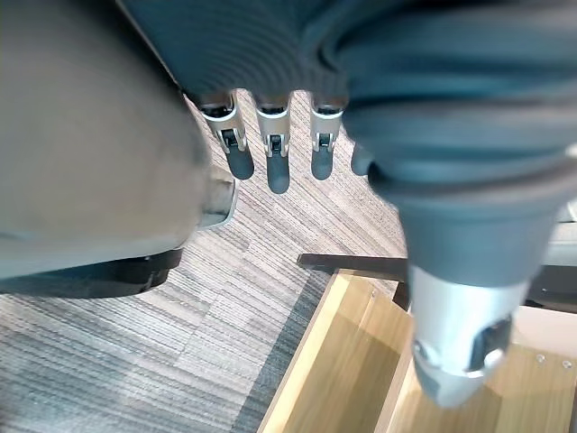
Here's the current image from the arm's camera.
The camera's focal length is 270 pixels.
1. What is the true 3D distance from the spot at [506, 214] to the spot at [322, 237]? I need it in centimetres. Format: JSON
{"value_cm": 50.1}
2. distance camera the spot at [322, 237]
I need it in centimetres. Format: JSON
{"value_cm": 55.1}
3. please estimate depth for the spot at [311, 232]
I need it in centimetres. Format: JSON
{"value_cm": 53.9}
